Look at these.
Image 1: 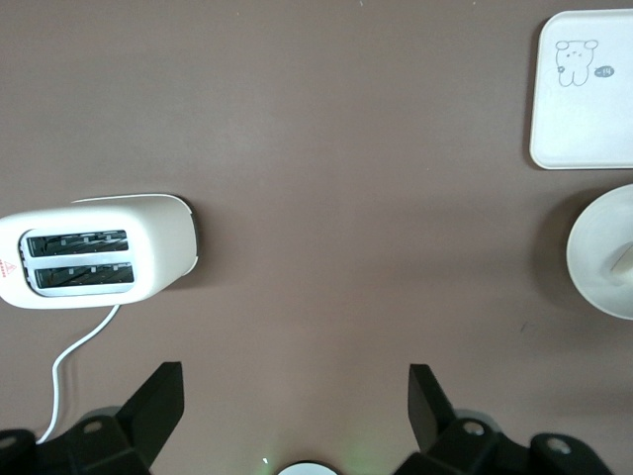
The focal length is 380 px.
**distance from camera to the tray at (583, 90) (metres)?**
0.569 m.

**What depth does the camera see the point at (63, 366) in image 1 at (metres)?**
It's 0.686 m away.

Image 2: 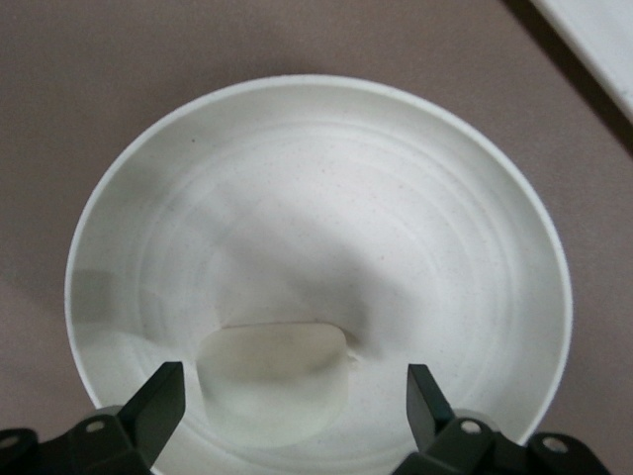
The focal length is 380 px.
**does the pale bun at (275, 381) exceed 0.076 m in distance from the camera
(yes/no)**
Yes

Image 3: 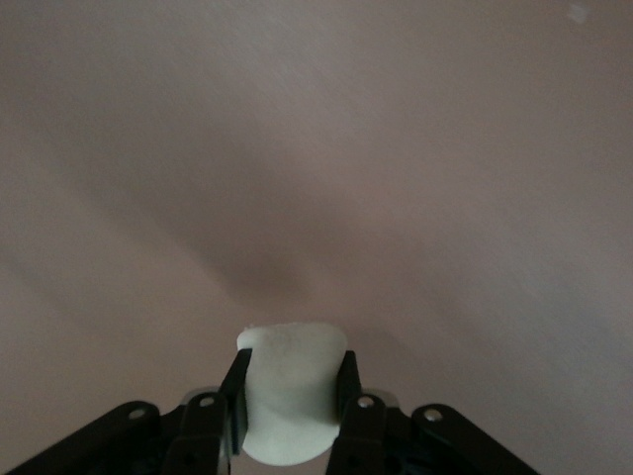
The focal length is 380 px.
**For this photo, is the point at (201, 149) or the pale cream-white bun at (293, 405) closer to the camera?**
The pale cream-white bun at (293, 405) is nearer.

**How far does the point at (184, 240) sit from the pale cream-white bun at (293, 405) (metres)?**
Close to 0.145 m.

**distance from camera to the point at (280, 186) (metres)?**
I'd say 0.226 m.

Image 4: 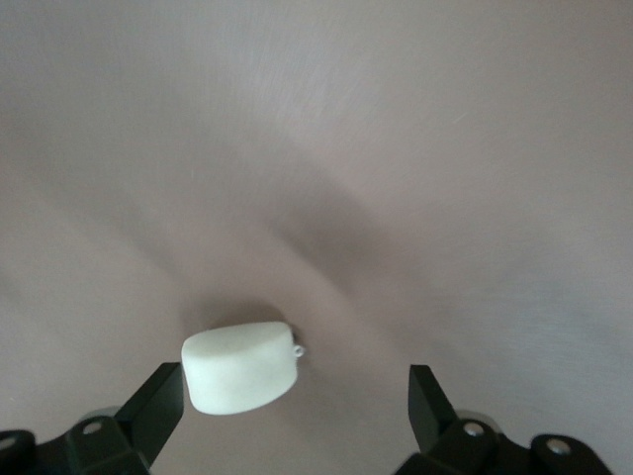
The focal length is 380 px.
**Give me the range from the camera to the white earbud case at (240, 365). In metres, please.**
Somewhere near 0.193 m.

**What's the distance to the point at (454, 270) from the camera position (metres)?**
About 0.211 m from the camera.

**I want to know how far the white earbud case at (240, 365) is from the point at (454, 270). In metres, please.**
Looks like 0.125 m.

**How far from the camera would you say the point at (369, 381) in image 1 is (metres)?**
It's 0.676 m away.

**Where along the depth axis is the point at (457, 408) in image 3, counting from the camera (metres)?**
Looks like 0.243 m.

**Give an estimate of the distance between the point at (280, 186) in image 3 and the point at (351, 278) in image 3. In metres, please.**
About 0.070 m, straight-line.

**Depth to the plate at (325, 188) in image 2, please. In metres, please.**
It's roughly 0.157 m from the lens.

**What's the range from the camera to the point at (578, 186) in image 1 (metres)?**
The depth is 0.602 m.

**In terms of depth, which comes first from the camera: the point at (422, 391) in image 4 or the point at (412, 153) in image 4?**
It's the point at (422, 391) in image 4.

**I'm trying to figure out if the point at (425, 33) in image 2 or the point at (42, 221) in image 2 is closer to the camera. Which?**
It's the point at (425, 33) in image 2.

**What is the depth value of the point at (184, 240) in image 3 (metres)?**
It's 0.242 m away.

